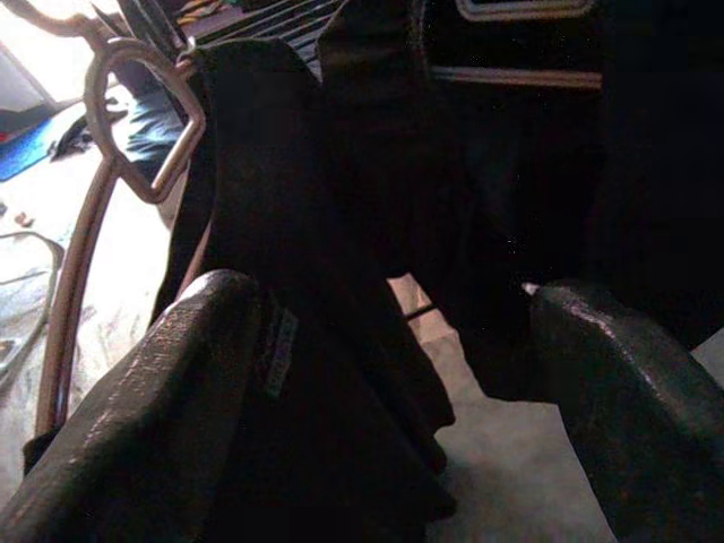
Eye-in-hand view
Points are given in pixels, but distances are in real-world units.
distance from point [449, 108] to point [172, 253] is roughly 0.208m
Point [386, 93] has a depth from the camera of 0.317m.
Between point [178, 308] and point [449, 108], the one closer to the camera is point [178, 308].
